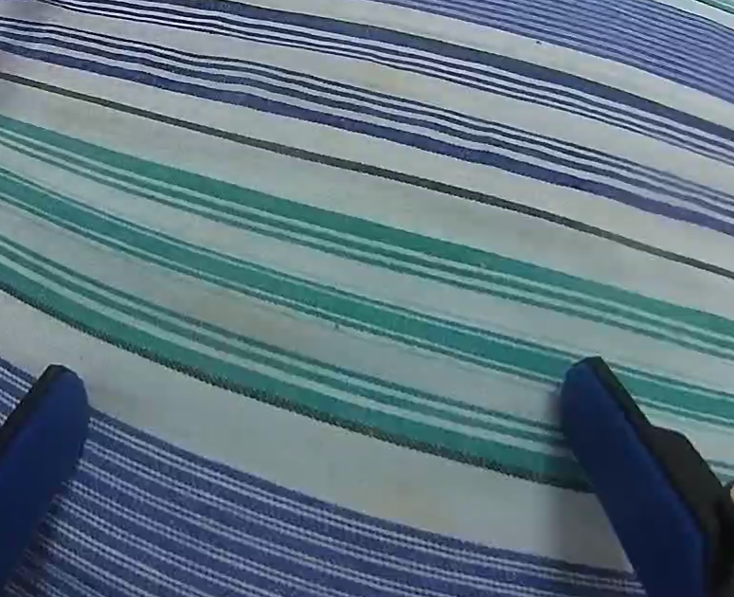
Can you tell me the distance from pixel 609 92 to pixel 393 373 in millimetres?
114

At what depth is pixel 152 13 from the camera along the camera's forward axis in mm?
172

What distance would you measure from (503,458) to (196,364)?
0.065 m

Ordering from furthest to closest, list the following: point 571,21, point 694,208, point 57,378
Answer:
point 571,21, point 694,208, point 57,378

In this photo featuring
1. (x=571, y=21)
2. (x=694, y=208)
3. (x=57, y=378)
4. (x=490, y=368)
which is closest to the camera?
(x=57, y=378)

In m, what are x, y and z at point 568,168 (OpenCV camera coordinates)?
(0.055, -0.033, 0.147)

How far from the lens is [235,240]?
0.433ft

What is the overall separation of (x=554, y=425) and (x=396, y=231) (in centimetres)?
5.7

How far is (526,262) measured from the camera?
133 mm

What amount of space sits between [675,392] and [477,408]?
0.156 ft

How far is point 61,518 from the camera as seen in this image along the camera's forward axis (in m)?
0.099

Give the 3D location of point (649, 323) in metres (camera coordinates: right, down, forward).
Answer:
(0.067, 0.008, 0.127)

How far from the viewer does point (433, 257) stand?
0.435 ft

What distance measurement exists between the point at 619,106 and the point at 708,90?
44mm

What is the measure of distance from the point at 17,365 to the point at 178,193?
58 mm

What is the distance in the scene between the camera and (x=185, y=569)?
98mm

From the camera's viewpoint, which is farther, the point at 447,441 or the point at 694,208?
the point at 694,208

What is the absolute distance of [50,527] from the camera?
98 mm

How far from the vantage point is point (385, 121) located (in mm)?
152

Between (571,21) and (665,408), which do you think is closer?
(665,408)

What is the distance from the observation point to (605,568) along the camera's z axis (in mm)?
101

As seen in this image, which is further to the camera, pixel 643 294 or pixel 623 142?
pixel 623 142

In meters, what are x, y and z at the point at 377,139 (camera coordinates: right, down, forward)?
(0.003, -0.041, 0.148)
